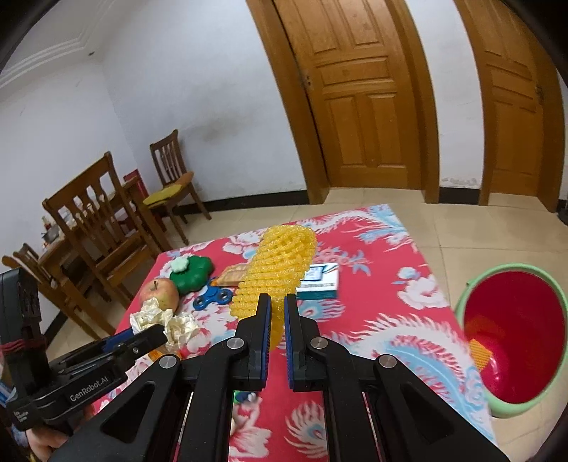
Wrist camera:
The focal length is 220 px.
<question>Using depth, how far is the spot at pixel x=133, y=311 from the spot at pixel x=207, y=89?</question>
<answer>About 1648 mm.</answer>
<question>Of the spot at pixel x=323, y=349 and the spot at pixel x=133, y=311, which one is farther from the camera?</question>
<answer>The spot at pixel x=133, y=311.</answer>
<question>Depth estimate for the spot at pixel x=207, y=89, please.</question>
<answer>About 1326 mm.</answer>
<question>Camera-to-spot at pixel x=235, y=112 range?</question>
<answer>About 1400 mm.</answer>
